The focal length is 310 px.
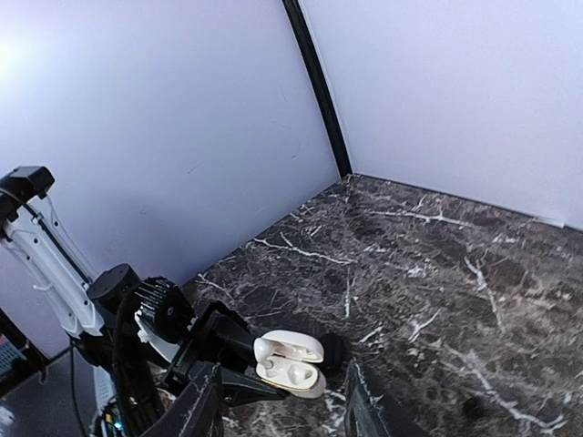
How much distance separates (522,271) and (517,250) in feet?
0.167

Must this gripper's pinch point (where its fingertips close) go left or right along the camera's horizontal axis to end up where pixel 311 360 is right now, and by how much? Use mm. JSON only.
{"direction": "right", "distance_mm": 20}

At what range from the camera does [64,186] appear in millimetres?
543

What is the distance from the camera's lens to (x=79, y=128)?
53.4 cm

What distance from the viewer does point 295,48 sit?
0.772 m

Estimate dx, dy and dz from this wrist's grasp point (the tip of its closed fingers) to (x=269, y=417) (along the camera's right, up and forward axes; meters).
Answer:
(-0.019, -0.211, 0.264)

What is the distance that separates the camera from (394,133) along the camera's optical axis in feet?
2.366

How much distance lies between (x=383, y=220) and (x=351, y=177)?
0.844 feet

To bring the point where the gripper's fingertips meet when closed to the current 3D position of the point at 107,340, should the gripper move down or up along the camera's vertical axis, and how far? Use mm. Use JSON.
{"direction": "down", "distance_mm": 91}

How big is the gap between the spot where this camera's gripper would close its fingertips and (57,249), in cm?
32.4

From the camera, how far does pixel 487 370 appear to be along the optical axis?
0.299 m

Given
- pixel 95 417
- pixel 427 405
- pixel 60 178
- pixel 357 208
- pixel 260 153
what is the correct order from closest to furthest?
pixel 427 405
pixel 95 417
pixel 60 178
pixel 357 208
pixel 260 153

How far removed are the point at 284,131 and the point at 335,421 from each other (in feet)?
2.274

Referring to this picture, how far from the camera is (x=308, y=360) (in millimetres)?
213

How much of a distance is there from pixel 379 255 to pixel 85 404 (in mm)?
638

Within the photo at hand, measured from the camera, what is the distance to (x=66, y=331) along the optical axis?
1.264 ft

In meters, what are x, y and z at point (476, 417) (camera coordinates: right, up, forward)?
(0.219, -0.224, 0.256)

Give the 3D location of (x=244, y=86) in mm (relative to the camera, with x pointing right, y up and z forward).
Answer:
(-95, 328, 722)

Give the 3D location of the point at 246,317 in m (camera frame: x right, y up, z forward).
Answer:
(-0.066, -0.176, 0.541)

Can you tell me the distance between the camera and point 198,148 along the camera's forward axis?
2.284 feet

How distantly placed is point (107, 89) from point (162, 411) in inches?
24.41

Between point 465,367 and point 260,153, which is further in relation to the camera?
point 260,153

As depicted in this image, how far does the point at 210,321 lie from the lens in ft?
0.876

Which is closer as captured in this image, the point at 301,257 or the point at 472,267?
the point at 472,267

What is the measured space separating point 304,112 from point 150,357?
73.5 cm

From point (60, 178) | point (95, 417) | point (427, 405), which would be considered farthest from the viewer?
point (60, 178)

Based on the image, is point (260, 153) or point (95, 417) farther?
point (260, 153)
